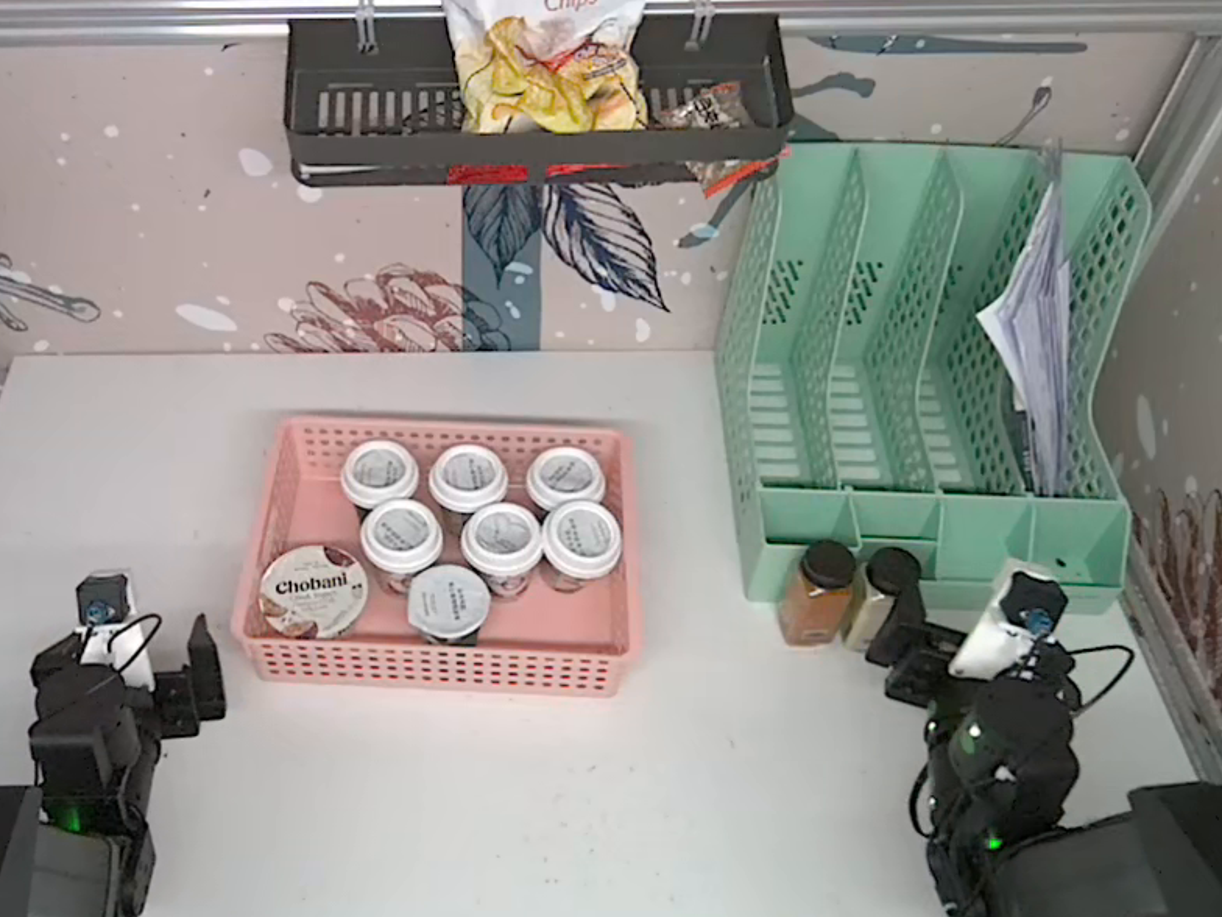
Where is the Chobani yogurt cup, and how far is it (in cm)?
(314, 591), 99.4 cm
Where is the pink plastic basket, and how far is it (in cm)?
(398, 552), 99.3 cm
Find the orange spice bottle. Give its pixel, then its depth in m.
(805, 618), 0.977 m
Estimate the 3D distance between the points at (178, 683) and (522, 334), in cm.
58.3
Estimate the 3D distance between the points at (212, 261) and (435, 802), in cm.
60.6
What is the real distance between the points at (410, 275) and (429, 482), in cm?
26.8
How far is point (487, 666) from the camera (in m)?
0.947
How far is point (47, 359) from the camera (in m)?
1.259
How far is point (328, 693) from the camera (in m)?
0.977
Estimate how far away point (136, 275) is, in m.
1.192
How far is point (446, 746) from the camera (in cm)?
96.2
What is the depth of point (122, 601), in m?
0.811
